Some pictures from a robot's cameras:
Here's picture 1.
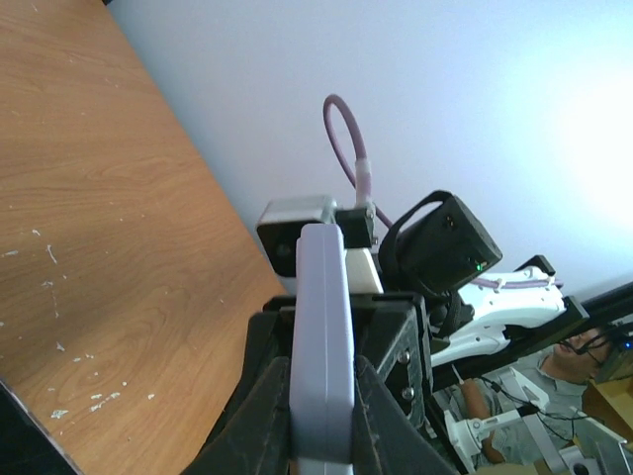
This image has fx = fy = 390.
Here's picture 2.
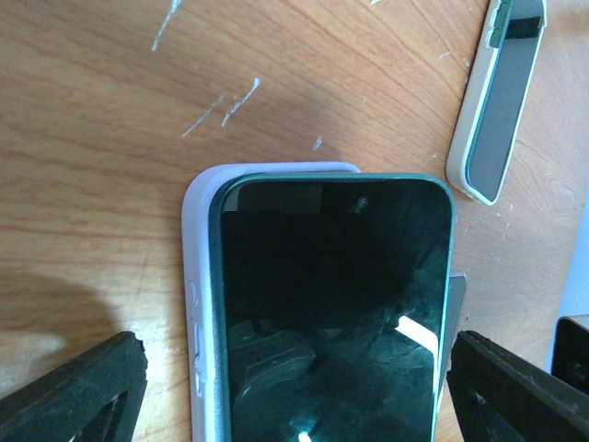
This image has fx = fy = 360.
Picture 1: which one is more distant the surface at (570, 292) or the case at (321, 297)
The surface at (570, 292) is farther.
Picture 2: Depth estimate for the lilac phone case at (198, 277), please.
About 9.7 cm.
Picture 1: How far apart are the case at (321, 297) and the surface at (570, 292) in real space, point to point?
Roughly 81.6 cm.
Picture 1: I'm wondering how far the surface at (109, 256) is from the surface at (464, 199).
It's about 60.1 cm.
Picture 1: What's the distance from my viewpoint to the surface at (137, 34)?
The camera is 76.5 cm from the surface at (137, 34).
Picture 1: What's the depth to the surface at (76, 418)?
The depth is 30.6 cm.
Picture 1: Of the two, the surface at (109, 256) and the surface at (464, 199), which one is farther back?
The surface at (464, 199) is further.
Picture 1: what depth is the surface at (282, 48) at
The camera is 72.5 cm from the surface at (282, 48).
